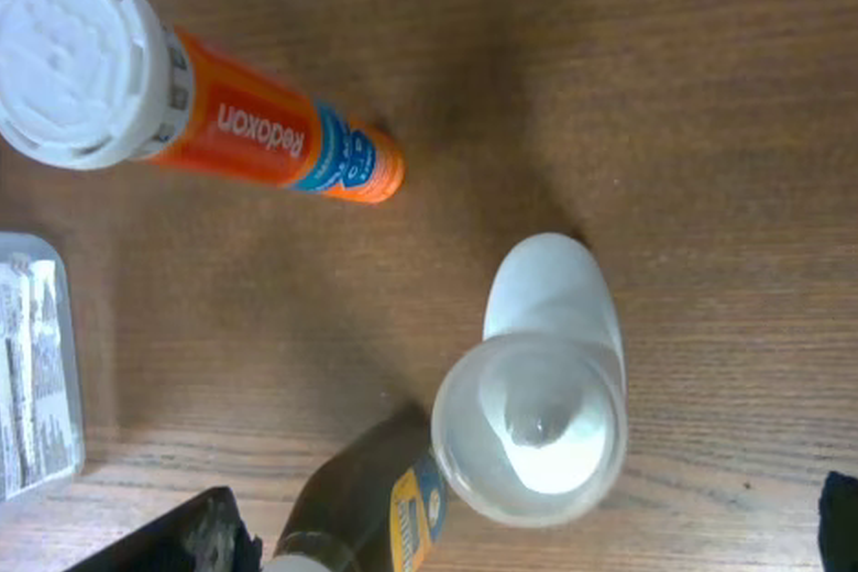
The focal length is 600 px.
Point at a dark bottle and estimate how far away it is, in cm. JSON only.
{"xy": [362, 530], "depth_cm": 16.9}
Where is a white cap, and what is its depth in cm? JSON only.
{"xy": [68, 48], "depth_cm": 9.8}
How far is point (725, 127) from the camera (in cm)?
21.2
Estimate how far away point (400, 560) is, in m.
0.18
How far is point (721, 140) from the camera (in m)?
0.21
